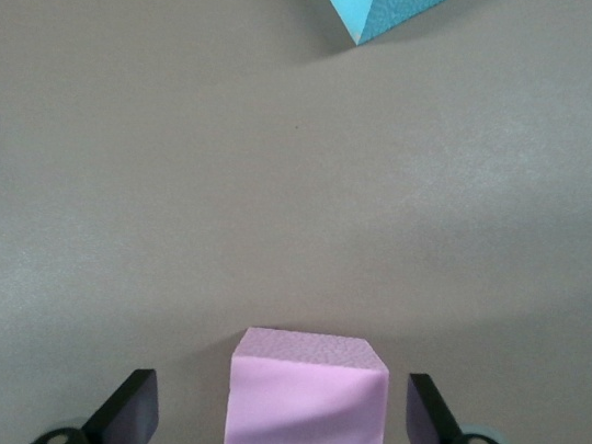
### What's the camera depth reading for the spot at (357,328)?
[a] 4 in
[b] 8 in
b

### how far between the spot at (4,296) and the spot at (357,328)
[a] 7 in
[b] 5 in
a

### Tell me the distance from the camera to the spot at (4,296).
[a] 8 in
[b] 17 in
a

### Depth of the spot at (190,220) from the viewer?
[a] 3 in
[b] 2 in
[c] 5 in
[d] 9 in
d

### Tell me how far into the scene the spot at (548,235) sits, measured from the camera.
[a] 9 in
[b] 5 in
a

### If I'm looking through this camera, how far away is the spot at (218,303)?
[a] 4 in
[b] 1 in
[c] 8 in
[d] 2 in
c

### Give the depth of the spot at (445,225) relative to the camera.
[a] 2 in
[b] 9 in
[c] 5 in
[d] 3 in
b

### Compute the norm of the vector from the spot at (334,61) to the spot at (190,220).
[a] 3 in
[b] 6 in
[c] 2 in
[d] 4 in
d

